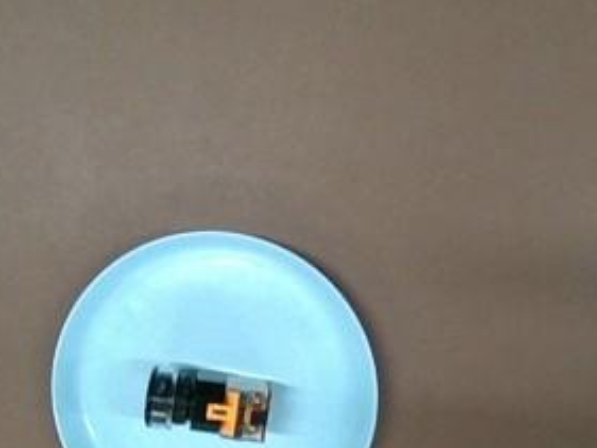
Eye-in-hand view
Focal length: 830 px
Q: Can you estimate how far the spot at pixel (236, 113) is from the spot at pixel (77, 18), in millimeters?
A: 103 mm
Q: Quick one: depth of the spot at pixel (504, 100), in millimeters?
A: 458 mm
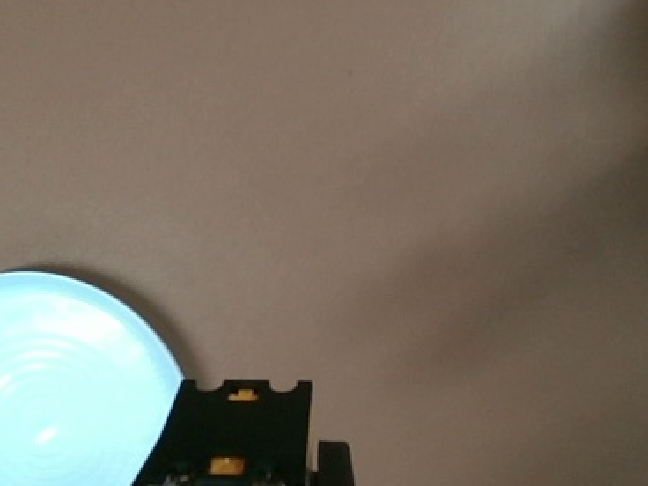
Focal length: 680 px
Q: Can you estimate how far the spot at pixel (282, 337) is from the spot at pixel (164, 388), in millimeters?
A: 70 mm
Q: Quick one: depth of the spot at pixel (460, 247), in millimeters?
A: 374 mm
